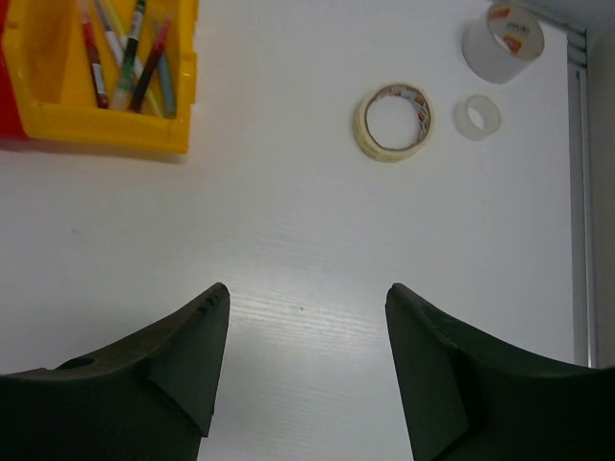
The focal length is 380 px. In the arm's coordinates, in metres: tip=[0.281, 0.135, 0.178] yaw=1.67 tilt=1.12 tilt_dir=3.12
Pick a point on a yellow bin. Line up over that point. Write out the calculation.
Yellow bin: pixel (96, 125)
Spot straight below the gripper: (255, 317)
Error right in the picture ≈ -0.132 m
Error up in the picture ≈ 0.142 m
Picture right, in the arm's axes = (cos(yaw), sin(yaw)) = (cos(1.67), sin(1.67)) = (-0.099, 0.995)
Picture up, in the arm's axes = (-sin(yaw), cos(yaw)) = (-0.995, -0.099)
Move = error right * picture right + error up * picture up = -0.132 * (-0.099, 0.995) + 0.142 * (-0.995, -0.099) = (-0.128, -0.145) m
New position = tip + move = (0.281, 0.135) + (-0.128, -0.145) = (0.153, -0.010) m
Distance to move = sqrt((-0.128)^2 + (-0.145)^2) = 0.193 m
Lined up already (within 0.02 m)? 0.193 >= 0.02, so no
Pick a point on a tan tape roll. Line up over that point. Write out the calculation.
Tan tape roll: pixel (394, 123)
Spot straight below the gripper: (255, 317)
Error right in the picture ≈ 0.147 m
Error up in the picture ≈ 0.211 m
Picture right, in the arm's axes = (cos(yaw), sin(yaw)) = (cos(1.67), sin(1.67)) = (-0.099, 0.995)
Picture up, in the arm's axes = (-sin(yaw), cos(yaw)) = (-0.995, -0.099)
Move = error right * picture right + error up * picture up = 0.147 * (-0.099, 0.995) + 0.211 * (-0.995, -0.099) = (-0.224, 0.125) m
New position = tip + move = (0.281, 0.135) + (-0.224, 0.125) = (0.057, 0.260) m
Distance to move = sqrt((-0.224)^2 + 0.125^2) = 0.257 m
Lined up already (within 0.02 m)? 0.257 >= 0.02, so no
